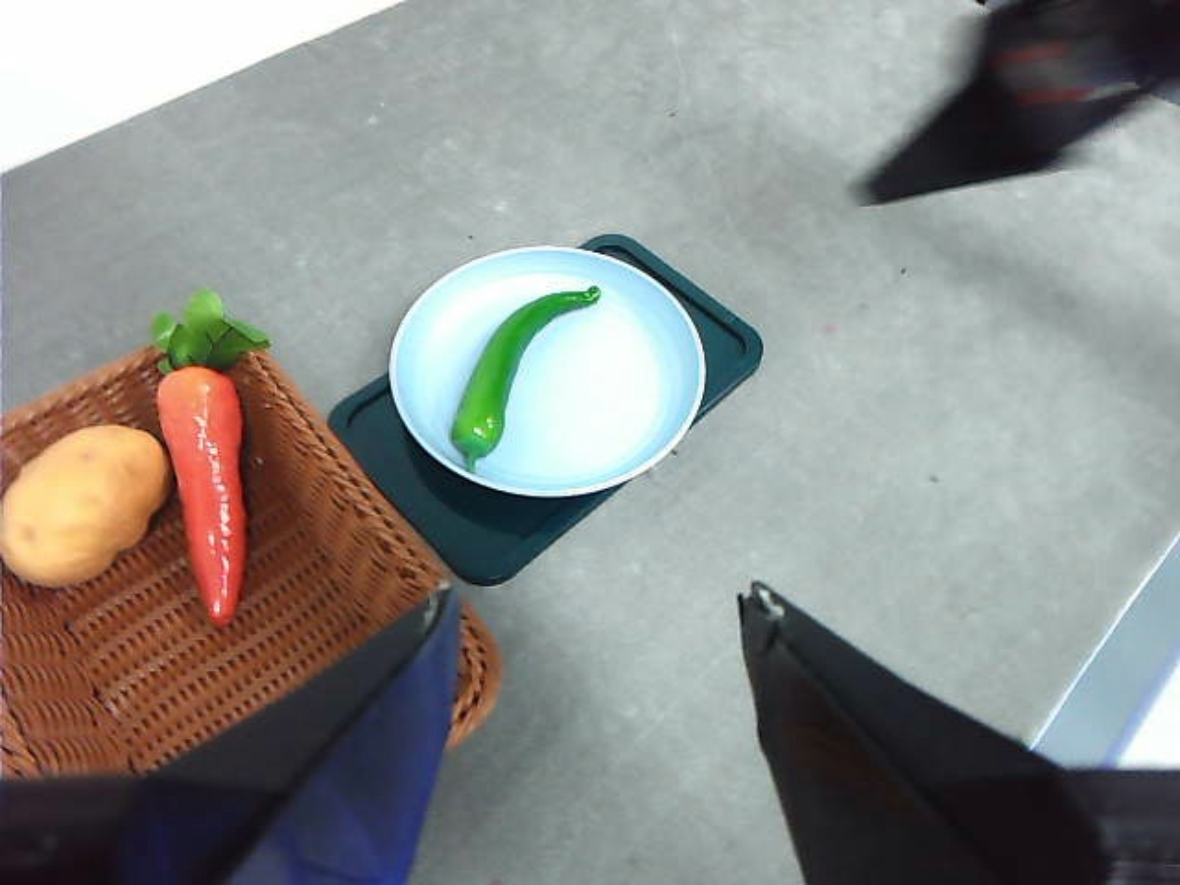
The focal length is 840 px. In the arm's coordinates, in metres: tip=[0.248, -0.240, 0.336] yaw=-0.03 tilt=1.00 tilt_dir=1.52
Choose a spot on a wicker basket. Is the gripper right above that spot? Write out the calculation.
Wicker basket: at (120, 673)
Going straight down, the gripper lands: below the image
Error right in the image: about -0.236 m
Error up in the image: about 0.106 m
Image right, in the arm's axes = (cos(yaw), sin(yaw)) = (cos(-0.03), sin(-0.03)) = (1.000, -0.030)
Image up, in the arm's axes = (-sin(yaw), cos(yaw)) = (0.030, 1.000)
Move = error right * image right + error up * image up = -0.236 * (1.000, -0.030) + 0.106 * (0.030, 1.000) = (-0.233, 0.113) m
Goal = tip + move = (0.248, -0.240) + (-0.233, 0.113) = (0.015, -0.127) m
Length of the move = sqrt((-0.233)^2 + 0.113^2) = 0.259 m
Lined up (within 0.02 m)? 0.259 >= 0.02, so no
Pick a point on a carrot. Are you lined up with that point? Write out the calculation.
Carrot: at (198, 404)
Going straight down, the gripper lands: below the image
Error right in the image: about -0.210 m
Error up in the image: about 0.231 m
Image right, in the arm's axes = (cos(yaw), sin(yaw)) = (cos(-0.03), sin(-0.03)) = (1.000, -0.030)
Image up, in the arm's axes = (-sin(yaw), cos(yaw)) = (0.030, 1.000)
Move = error right * image right + error up * image up = -0.210 * (1.000, -0.030) + 0.231 * (0.030, 1.000) = (-0.203, 0.237) m
Goal = tip + move = (0.248, -0.240) + (-0.203, 0.237) = (0.045, -0.003) m
Length of the move = sqrt((-0.203)^2 + 0.237^2) = 0.312 m
Lined up (within 0.02 m)? 0.312 >= 0.02, so no
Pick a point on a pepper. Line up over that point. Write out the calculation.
Pepper: at (476, 432)
Going straight down, the gripper lands: below the image
Error right in the image: about -0.066 m
Error up in the image: about 0.246 m
Image right, in the arm's axes = (cos(yaw), sin(yaw)) = (cos(-0.03), sin(-0.03)) = (1.000, -0.030)
Image up, in the arm's axes = (-sin(yaw), cos(yaw)) = (0.030, 1.000)
Move = error right * image right + error up * image up = -0.066 * (1.000, -0.030) + 0.246 * (0.030, 1.000) = (-0.059, 0.248) m
Goal = tip + move = (0.248, -0.240) + (-0.059, 0.248) = (0.189, 0.008) m
Length of the move = sqrt((-0.059)^2 + 0.248^2) = 0.255 m
Lined up before the move (within 0.02 m)? 0.255 >= 0.02, so no
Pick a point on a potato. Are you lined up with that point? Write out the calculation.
Potato: at (80, 506)
Going straight down, the gripper lands: below the image
Error right in the image: about -0.254 m
Error up in the image: about 0.171 m
Image right, in the arm's axes = (cos(yaw), sin(yaw)) = (cos(-0.03), sin(-0.03)) = (1.000, -0.030)
Image up, in the arm's axes = (-sin(yaw), cos(yaw)) = (0.030, 1.000)
Move = error right * image right + error up * image up = -0.254 * (1.000, -0.030) + 0.171 * (0.030, 1.000) = (-0.249, 0.179) m
Goal = tip + move = (0.248, -0.240) + (-0.249, 0.179) = (-0.001, -0.061) m
Length of the move = sqrt((-0.249)^2 + 0.179^2) = 0.307 m
Lined up (within 0.02 m)? 0.307 >= 0.02, so no
